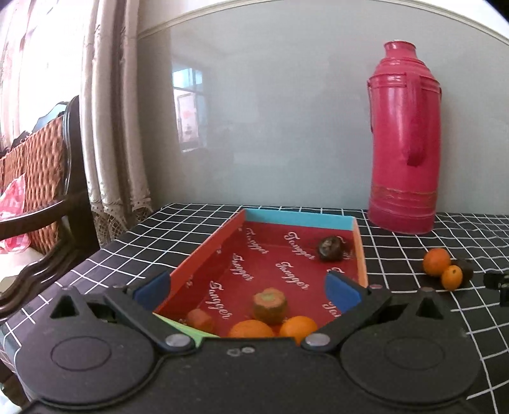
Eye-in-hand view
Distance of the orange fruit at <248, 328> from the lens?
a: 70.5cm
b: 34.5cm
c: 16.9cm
c

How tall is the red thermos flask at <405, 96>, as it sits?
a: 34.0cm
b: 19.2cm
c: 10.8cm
a

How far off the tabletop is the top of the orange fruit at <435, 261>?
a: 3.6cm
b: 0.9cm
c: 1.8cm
a

